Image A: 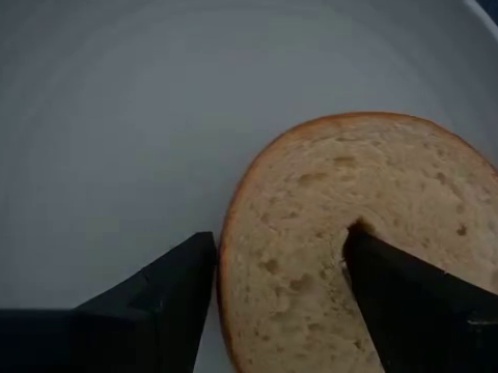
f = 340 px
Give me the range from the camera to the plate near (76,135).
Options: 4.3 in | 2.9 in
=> 4.3 in
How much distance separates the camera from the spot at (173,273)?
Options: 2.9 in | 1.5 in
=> 2.9 in
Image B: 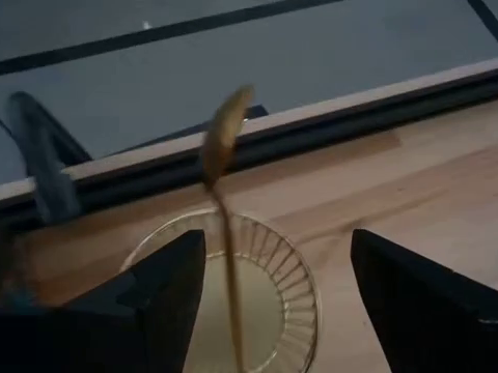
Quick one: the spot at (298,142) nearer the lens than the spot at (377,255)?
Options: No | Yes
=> No
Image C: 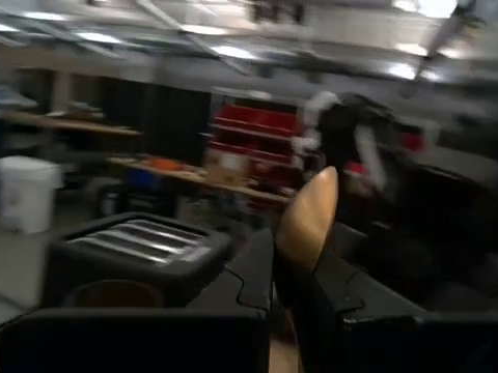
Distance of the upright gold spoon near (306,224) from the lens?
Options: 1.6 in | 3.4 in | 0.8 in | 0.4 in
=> 3.4 in
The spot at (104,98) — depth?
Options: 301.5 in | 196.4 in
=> 196.4 in
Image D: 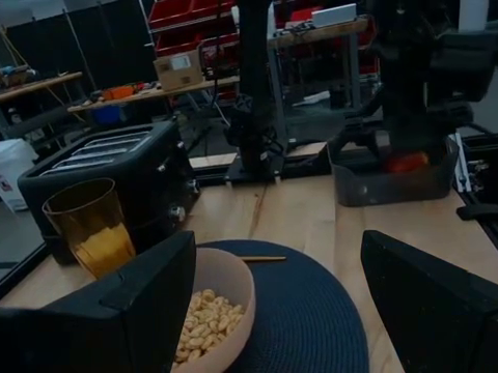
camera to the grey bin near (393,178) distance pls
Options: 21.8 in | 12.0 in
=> 21.8 in
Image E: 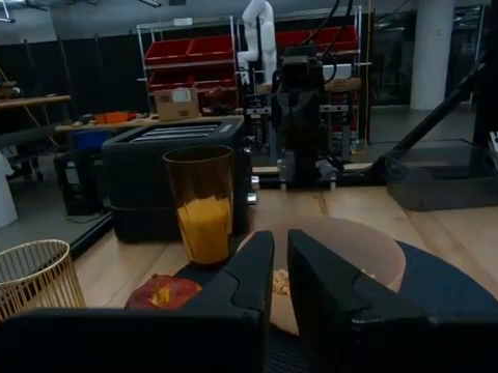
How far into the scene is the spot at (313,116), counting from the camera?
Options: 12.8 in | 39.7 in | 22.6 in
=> 22.6 in
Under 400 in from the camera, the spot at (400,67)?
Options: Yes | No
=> Yes
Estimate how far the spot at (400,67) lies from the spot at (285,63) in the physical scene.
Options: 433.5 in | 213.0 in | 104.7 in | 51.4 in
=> 213.0 in
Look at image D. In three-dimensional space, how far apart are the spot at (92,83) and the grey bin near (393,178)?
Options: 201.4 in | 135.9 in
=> 201.4 in
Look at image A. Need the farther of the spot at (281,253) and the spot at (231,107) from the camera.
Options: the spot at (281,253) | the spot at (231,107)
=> the spot at (231,107)
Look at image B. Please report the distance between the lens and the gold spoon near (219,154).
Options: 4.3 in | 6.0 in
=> 4.3 in
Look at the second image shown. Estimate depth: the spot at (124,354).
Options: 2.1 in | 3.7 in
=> 2.1 in
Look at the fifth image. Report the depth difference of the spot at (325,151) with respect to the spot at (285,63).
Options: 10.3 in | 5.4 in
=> 5.4 in
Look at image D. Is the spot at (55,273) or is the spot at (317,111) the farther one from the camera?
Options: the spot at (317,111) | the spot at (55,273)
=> the spot at (317,111)
